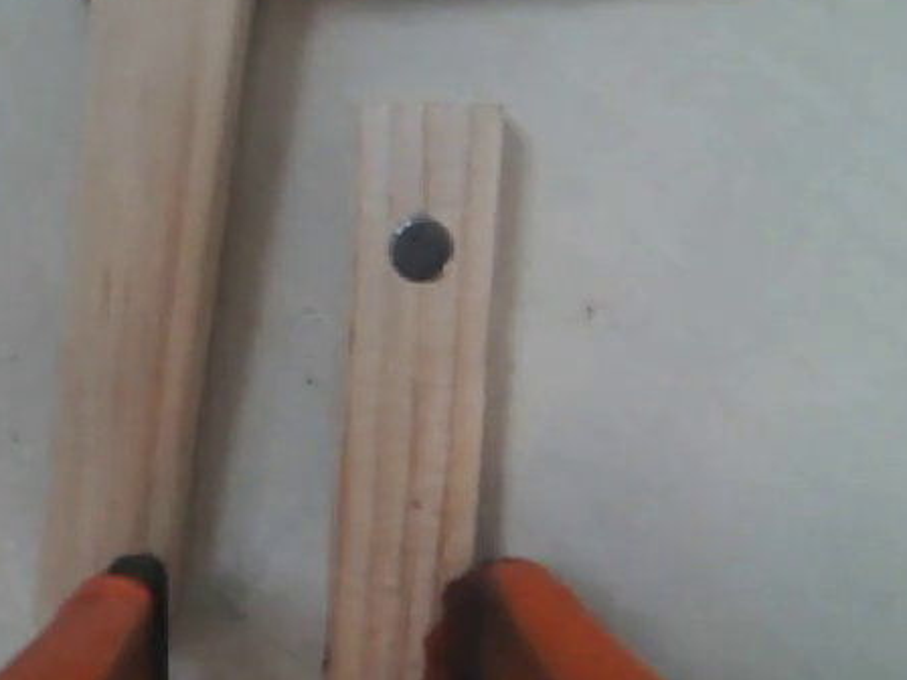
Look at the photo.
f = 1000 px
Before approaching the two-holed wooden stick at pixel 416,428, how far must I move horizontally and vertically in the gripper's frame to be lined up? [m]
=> right 0.011 m, up 0.023 m
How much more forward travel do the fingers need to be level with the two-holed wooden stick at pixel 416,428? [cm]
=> 0.8 cm
